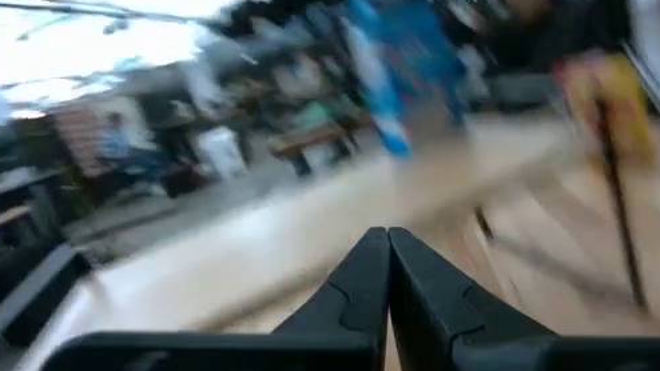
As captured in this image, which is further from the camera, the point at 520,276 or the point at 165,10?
the point at 165,10

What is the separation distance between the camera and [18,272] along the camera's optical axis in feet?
10.224

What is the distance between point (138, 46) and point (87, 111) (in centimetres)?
86.7

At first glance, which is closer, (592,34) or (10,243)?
(592,34)

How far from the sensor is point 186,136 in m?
4.961

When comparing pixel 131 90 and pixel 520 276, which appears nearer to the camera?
pixel 520 276

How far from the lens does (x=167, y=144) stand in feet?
16.222

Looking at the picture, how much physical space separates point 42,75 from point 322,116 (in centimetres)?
378.1

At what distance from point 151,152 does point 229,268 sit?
497.9 centimetres

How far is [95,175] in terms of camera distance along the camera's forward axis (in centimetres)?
472.6

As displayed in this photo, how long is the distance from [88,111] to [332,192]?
4.973m

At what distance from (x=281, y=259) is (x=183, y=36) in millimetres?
5051

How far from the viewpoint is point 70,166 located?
4608 millimetres

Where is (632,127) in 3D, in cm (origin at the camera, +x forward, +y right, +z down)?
(52.1, 38.2, -7.3)

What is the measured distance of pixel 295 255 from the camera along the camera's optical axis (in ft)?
0.958

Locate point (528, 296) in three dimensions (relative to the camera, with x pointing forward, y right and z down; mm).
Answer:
(382, 179, 100)

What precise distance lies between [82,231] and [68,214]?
0.744ft

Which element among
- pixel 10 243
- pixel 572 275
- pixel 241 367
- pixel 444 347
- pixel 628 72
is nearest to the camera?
pixel 241 367

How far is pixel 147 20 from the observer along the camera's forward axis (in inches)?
182.83

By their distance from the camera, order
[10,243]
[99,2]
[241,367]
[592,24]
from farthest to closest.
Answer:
[99,2] > [10,243] > [592,24] > [241,367]

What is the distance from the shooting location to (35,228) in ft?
12.321

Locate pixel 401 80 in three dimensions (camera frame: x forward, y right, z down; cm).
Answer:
(40.0, 6.7, -9.8)

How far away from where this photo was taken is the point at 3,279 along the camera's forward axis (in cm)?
307.5
